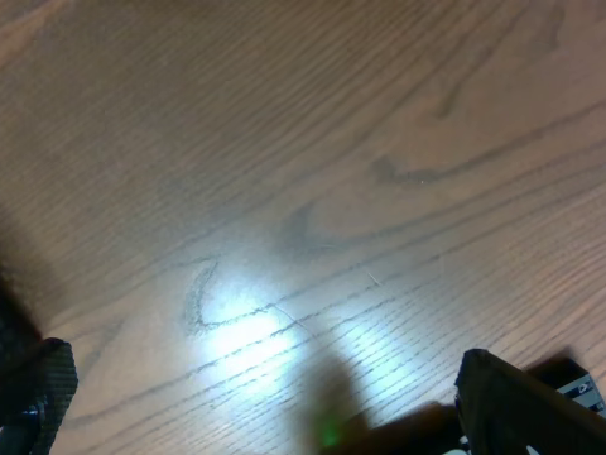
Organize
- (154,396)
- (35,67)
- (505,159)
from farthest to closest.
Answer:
(154,396) > (505,159) > (35,67)

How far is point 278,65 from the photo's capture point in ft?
0.84

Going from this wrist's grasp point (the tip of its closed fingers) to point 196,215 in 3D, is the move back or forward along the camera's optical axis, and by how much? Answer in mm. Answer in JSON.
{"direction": "forward", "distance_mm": 182}

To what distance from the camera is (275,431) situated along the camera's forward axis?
12.75 inches

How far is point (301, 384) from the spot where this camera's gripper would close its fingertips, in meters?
0.24

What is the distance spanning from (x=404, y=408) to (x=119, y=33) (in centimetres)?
33.7

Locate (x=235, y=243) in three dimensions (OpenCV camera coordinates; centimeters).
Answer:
(-4.8, 1.1, 28.4)

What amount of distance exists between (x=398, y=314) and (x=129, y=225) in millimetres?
203

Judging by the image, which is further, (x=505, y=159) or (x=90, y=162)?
(x=505, y=159)

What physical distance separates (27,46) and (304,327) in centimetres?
26.4

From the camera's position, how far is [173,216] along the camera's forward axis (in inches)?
10.82

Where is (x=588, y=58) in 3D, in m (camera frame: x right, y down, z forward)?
(0.180, -0.107, 0.275)

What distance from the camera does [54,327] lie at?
0.29 metres

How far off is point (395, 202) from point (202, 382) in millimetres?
196

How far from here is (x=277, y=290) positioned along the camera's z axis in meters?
0.29

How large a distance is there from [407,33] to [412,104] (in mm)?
43

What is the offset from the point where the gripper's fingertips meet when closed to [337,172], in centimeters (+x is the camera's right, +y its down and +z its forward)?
(3.2, -7.1, 18.4)

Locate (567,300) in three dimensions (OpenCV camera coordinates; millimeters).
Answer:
(192, 53, 318)

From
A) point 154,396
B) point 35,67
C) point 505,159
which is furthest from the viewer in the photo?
point 154,396

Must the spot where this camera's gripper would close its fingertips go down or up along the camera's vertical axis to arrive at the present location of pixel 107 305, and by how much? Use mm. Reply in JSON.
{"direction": "down", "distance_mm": 22}

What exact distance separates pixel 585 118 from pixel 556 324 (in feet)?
0.49

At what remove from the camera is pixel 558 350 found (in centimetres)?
32.8

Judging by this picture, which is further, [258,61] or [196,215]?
[196,215]

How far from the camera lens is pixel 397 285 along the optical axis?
0.30 m

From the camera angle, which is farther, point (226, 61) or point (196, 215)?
point (196, 215)

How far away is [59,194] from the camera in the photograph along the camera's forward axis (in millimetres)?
263

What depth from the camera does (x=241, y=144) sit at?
267mm
